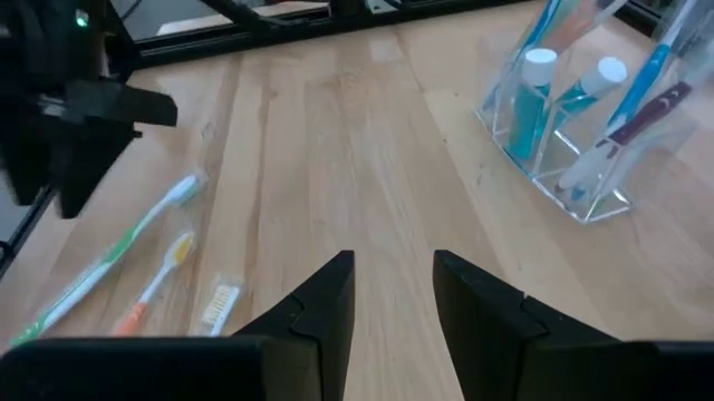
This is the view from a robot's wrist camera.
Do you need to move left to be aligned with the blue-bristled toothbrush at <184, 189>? yes
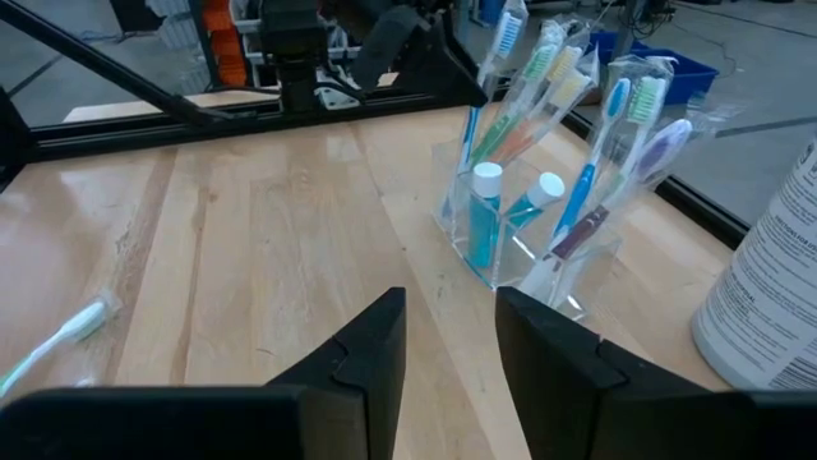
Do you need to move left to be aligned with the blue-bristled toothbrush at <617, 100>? no
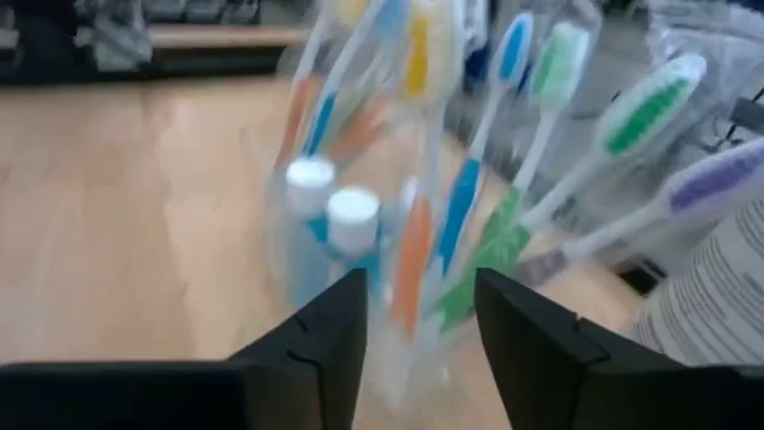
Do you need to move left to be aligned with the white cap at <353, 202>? yes
